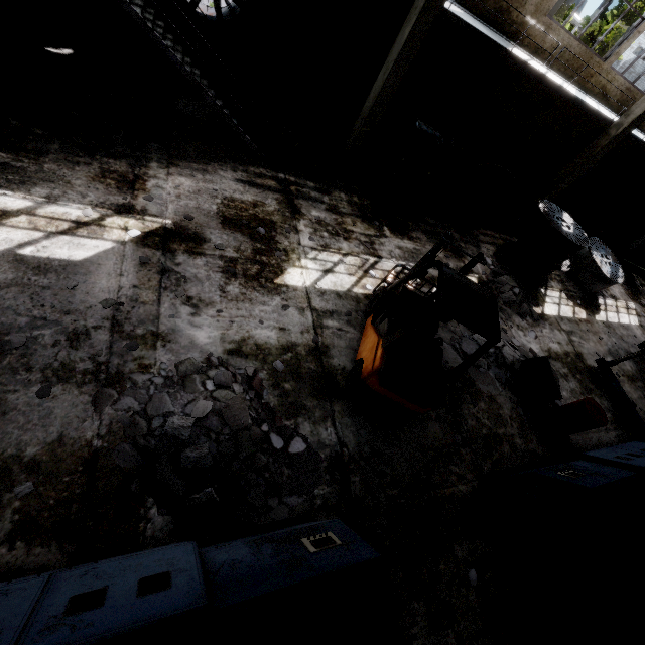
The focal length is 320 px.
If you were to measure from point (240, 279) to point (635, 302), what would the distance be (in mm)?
17830

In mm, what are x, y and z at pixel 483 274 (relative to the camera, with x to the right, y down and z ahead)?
(5035, -1499, 10102)

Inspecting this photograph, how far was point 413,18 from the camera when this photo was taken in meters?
7.52

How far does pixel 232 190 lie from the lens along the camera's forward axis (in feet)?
24.0

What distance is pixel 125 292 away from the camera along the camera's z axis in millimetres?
5051

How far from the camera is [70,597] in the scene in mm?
2273

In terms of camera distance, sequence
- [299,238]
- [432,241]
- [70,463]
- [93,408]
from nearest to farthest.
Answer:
[70,463], [93,408], [299,238], [432,241]

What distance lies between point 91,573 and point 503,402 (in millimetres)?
7655

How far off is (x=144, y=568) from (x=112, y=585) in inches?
9.2

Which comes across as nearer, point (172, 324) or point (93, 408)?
point (93, 408)

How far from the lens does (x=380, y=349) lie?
16.8 feet

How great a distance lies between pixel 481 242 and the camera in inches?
444

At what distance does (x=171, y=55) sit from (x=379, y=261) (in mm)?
5914

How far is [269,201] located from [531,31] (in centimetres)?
1115

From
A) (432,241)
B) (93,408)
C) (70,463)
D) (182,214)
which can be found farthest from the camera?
(432,241)

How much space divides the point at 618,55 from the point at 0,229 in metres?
19.3

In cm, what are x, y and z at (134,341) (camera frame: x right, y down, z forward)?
(-274, 27, 470)

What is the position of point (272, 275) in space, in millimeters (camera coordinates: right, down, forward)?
(-1004, -943, 6492)

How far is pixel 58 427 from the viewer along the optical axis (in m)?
3.85

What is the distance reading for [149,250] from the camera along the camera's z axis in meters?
5.62

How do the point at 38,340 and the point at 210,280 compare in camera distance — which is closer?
the point at 38,340

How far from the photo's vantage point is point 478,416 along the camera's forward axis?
6.80 m
